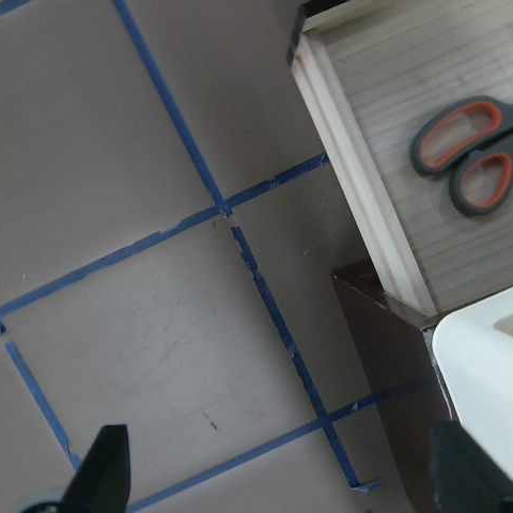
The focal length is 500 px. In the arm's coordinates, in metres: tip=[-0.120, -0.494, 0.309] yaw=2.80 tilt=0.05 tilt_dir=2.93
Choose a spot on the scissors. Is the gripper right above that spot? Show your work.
Scissors: at (478, 139)
Going straight down, the gripper lands at: (237, 284)
Offset right in the picture ≈ 0.165 m
Offset up in the picture ≈ 0.115 m
Picture right, in the arm's axes = (cos(yaw), sin(yaw)) = (cos(2.80), sin(2.80)) = (-0.942, 0.335)
Picture up, in the arm's axes = (-sin(yaw), cos(yaw)) = (-0.335, -0.942)
Move = offset right · picture right + offset up · picture up = 0.165 · (-0.942, 0.335) + 0.115 · (-0.335, -0.942) = (-0.194, -0.053) m
Goal = tip + move = (-0.120, -0.494) + (-0.194, -0.053) = (-0.314, -0.547) m
Length of the move = √((-0.194)² + (-0.053)²) = 0.201 m
Lined up (within 0.02 m)? 0.201 ≥ 0.02, so no
